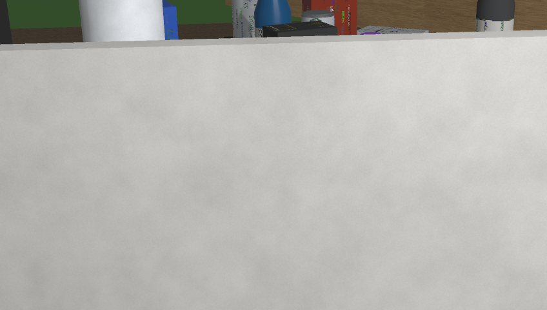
Q: please estimate depth for the spot at pixel (x=523, y=179)
Use cm.
A: ~47.5 centimeters
Q: Can you tell how far the spot at pixel (x=285, y=8) is from the camera? Use cm.
A: ~119.7 centimeters
Q: Could you tell me how far apart the spot at pixel (x=307, y=8) and the spot at pixel (x=523, y=179) really are? Use cm.
A: ~88.0 centimeters
Q: Checking: how far is the spot at pixel (x=232, y=2) from my camera right now? Use cm.
A: ~134.9 centimeters
Q: the depth at the spot at pixel (x=307, y=8)? Use cm.
A: ~130.8 centimeters
Q: How far does the spot at pixel (x=245, y=30) lie from the point of view of this shot? Use cm.
A: ~133.9 centimeters
Q: What distance is the spot at pixel (x=487, y=182) from the camera at? Use cm.
A: ~47.5 centimeters
